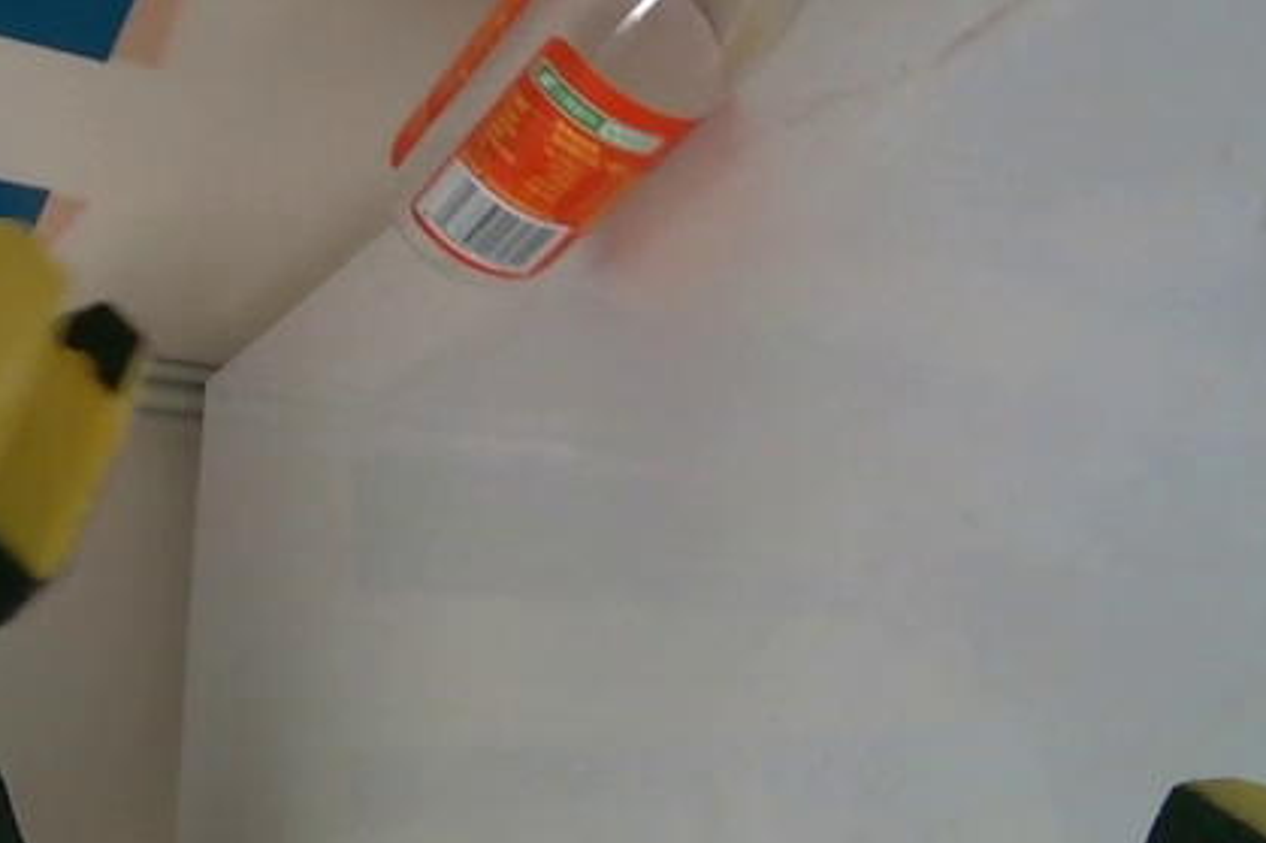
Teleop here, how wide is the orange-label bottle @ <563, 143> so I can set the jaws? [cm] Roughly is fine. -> 4 cm
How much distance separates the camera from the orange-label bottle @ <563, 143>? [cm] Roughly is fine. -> 29 cm
